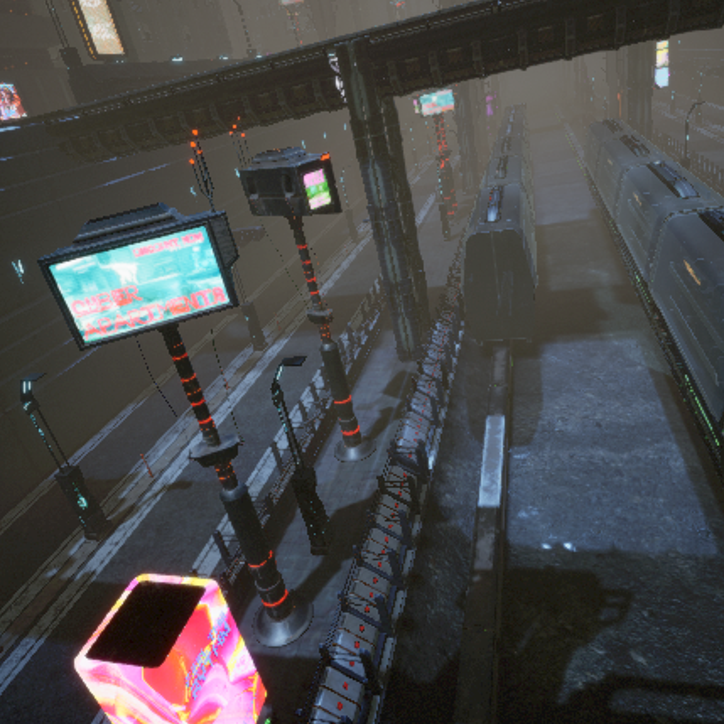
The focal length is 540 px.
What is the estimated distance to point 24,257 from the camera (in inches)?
794

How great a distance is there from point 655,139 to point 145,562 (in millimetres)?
52554

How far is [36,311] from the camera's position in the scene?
20328 mm

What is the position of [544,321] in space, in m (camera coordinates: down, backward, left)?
(-1.99, -25.68, -8.72)

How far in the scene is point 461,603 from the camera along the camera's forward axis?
529 inches

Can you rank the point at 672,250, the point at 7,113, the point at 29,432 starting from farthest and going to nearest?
1. the point at 7,113
2. the point at 29,432
3. the point at 672,250

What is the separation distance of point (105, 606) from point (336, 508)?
6.47 meters

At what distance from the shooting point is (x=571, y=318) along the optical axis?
25.4 metres

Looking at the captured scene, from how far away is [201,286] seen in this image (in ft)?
28.6

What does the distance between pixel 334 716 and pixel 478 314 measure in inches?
616

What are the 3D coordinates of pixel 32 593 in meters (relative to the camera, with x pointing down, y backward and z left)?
(6.40, -15.46, 9.17)

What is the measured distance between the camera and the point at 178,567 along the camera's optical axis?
15098 mm

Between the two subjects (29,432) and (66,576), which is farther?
(29,432)

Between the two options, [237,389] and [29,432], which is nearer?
[29,432]

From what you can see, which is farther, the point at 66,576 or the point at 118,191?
the point at 118,191

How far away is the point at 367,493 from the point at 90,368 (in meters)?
13.7

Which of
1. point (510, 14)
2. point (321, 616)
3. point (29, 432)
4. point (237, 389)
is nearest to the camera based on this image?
point (321, 616)

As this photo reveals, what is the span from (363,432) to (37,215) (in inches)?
587

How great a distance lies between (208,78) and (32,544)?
57.3ft

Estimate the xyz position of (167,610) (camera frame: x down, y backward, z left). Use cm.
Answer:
(365, -821, 287)

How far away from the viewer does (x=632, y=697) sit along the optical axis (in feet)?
35.8

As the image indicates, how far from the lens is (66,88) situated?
34.9m

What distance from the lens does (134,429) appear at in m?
22.5
